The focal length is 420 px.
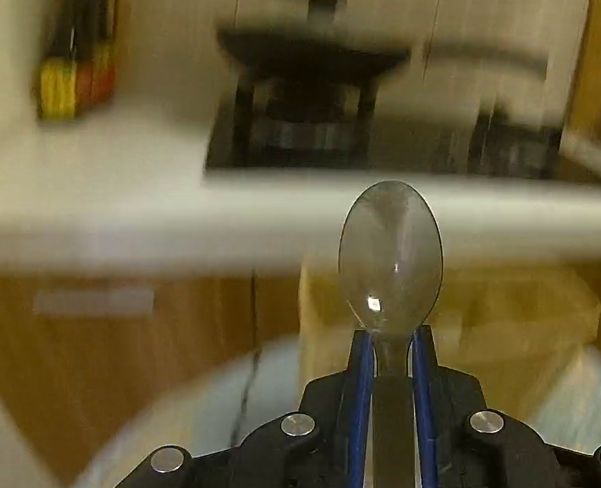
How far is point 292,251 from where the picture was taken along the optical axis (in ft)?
1.303

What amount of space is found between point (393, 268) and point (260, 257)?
27.7 cm

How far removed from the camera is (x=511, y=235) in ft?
1.409

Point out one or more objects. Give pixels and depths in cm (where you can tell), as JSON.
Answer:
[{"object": "beige slotted basket", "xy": [505, 327]}, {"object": "white counter", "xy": [120, 196], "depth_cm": 39.2}, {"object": "smoky grey plastic spoon", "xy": [392, 258], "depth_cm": 12.7}]

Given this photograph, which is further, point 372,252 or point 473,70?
point 473,70

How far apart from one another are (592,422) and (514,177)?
0.369 metres

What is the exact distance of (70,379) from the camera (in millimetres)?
451

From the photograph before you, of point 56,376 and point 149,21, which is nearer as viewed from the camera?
point 56,376

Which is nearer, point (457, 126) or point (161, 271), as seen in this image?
point (161, 271)

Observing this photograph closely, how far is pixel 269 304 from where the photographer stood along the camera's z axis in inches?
17.30

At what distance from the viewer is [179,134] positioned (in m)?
0.593

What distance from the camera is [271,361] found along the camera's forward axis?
0.369 meters

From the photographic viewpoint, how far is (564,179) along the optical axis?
1.898ft

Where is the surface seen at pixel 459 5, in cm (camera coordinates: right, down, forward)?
(35.0, -57.5, 83.7)

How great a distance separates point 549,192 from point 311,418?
1.843ft

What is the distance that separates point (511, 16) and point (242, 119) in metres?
0.747

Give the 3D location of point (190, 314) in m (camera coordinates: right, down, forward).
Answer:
(-0.118, 0.072, 0.430)

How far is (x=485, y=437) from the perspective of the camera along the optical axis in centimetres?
6.6
